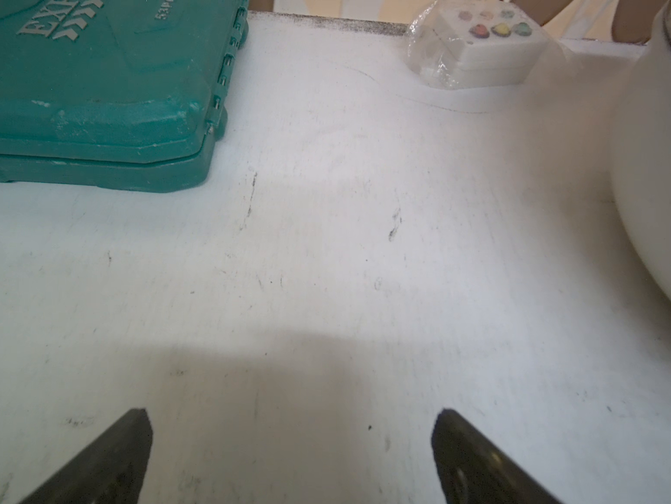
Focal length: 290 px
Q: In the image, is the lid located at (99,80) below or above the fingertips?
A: In the image, the lid located at (99,80) is above the fingertips.
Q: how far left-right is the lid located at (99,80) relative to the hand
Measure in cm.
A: 10.3 cm to the left, roughly.
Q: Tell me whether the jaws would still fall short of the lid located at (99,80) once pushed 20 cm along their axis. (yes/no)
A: no
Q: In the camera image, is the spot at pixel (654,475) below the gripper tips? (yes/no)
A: Yes.
